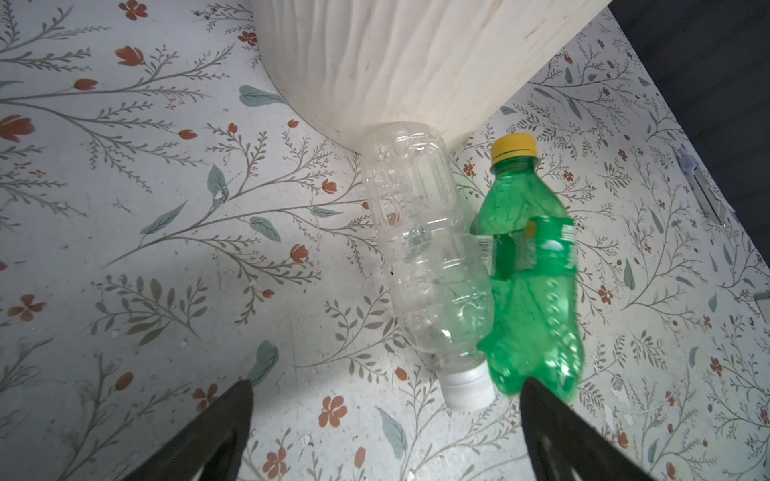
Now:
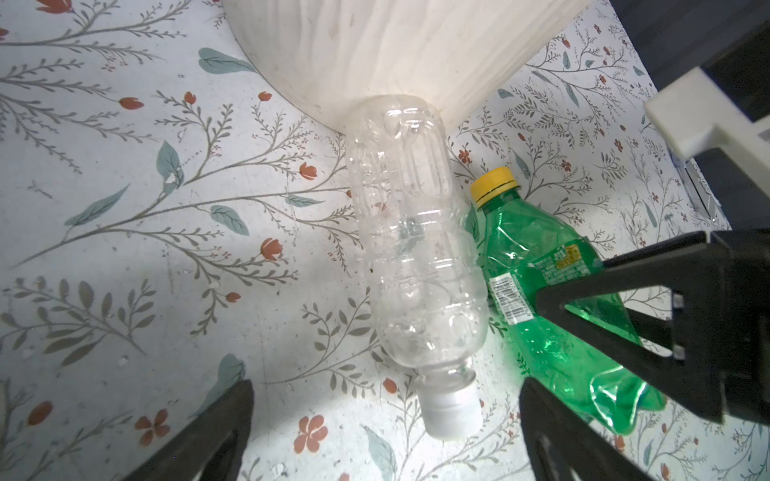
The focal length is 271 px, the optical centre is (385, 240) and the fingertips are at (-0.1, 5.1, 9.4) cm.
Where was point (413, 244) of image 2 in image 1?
[425, 248]
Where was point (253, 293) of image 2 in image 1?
[284, 290]
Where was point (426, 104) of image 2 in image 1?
[430, 128]
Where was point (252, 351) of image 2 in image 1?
[283, 339]
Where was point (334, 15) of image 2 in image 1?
[352, 62]
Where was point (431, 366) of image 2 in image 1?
[447, 351]
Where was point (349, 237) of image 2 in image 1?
[365, 243]
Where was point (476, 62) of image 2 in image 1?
[472, 93]
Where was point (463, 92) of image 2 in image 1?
[463, 117]
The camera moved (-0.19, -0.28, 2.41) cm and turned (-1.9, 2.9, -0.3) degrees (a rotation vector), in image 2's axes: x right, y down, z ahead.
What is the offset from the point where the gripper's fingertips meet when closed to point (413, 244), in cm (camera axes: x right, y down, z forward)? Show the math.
In image 1: (425, 248)
Lens distortion: small
Without the rotation = (425, 248) rotated by (1.9, -2.9, 0.3) degrees = (411, 239)
Disparity in y = 239 - 244 = -5 px, too small to triangulate
Depth by eye: about 13.0 cm
Right of the camera = (x - centre x) * depth / focal length = (413 - 385) * 13.0 / 271 = 1.3 cm
Down from the camera = (y - centre y) * depth / focal length = (244 - 240) * 13.0 / 271 = 0.2 cm
From the fingertips = (right, down, depth) - fingertips = (1.3, 0.2, 13.0) - (-0.1, 5.1, 9.4) = (1.4, -4.9, 3.6) cm
Would closing now pinch that exact spot? no
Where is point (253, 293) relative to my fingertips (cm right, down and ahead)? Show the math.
In image 1: (284, 290)
Lens distortion: small
Without the rotation = (284, 290) rotated by (1.9, -2.9, 0.3) degrees = (268, 281)
Disparity in x = 268 - 253 = 15 px
Pixels from centre = 268 - 385 = -117 px
Depth = (focal length * move right - pixels from centre * move ahead) / disparity = (271 * (-0.19) - (-117) * 2.41) / 15 = (-51.49 - (-281.97)) / 15 = 230.48 / 15 = 15.4 cm
Right of the camera: about -7.5 cm
Down from the camera: about 2.8 cm
From the fingertips = (right, down, depth) - fingertips = (-7.5, 2.8, 15.4) - (-0.1, 5.1, 9.4) = (-7.4, -2.3, 6.0) cm
Would closing now pinch that exact spot? no
